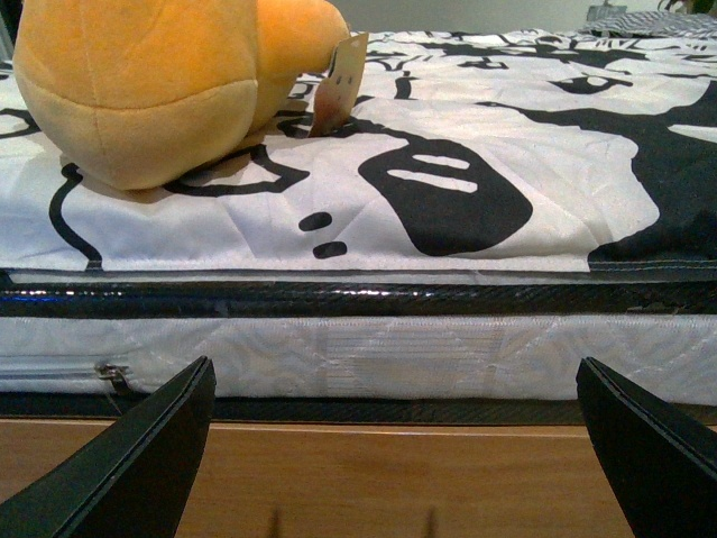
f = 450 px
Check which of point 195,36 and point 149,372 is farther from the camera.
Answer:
Point 149,372 lies farther out.
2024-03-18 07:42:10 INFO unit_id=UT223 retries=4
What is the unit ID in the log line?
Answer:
UT223
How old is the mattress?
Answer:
I can't tell the mattress's age from a photo.
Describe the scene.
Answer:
A mattress with a black trim and a zipper sits above a wooden panel, covered by white bedding with a bold black cartoon-like print. An orange-yellow plush item with a tag lies on top at the upper left. Two dark gripper fingers reach in from the lower left and right edges.
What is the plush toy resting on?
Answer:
The black and white patterned bedding
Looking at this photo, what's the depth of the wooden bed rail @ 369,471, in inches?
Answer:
The camera is 9.0 inches from the wooden bed rail @ 369,471.
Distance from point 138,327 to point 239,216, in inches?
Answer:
About 2.9 inches apart.
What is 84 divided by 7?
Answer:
12
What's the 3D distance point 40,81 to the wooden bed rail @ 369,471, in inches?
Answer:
Just about 9.2 inches.
